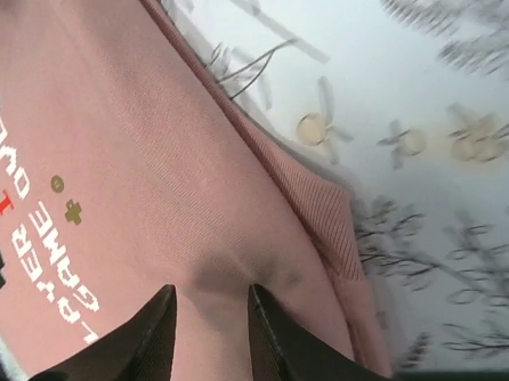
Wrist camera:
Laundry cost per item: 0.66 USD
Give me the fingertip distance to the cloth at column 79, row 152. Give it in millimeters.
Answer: 81
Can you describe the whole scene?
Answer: A pink piece of fabric with white lettering lies across a white surface printed with grey plant-like patterns and pale tan flowers. Two dark gripper fingers reach in from the bottom edge, over the fabric.
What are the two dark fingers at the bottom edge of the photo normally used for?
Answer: They are normally used for gripping and picking up objects.
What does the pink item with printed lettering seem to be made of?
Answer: Soft knit fabric
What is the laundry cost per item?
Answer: The laundry cost is 0.66 USD per item.
